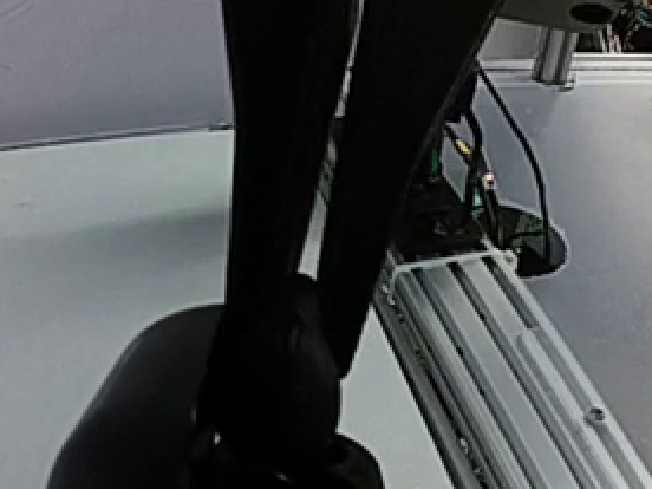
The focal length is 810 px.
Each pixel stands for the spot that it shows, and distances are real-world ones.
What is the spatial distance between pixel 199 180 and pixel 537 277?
0.959 feet

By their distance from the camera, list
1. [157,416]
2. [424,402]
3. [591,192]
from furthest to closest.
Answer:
[591,192], [424,402], [157,416]

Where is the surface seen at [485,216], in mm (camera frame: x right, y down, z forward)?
(129, -23, 644)

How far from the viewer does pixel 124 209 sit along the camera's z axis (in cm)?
64.2

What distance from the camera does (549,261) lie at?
609 millimetres

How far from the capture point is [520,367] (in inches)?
20.40

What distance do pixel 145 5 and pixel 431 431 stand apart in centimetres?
45.8

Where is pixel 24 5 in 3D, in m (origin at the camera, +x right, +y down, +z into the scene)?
(-0.267, -0.216, 0.666)

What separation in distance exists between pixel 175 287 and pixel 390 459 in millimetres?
206

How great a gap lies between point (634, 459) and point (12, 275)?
44.9 centimetres

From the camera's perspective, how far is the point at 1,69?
2.274ft

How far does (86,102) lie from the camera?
74.1 centimetres

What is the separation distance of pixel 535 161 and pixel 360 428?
0.342 metres

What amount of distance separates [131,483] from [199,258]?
0.525m

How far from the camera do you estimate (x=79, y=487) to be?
7.9 centimetres

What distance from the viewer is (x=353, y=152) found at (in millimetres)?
103

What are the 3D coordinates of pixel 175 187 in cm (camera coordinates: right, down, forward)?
(-12.6, -4.8, 67.1)

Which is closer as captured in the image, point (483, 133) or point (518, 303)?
point (518, 303)

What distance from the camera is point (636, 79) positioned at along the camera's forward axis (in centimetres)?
92.5

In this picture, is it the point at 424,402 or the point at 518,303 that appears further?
the point at 518,303

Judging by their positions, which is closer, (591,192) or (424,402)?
(424,402)

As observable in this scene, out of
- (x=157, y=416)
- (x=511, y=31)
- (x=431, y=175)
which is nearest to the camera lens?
(x=157, y=416)

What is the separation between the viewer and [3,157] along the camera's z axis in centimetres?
69.1
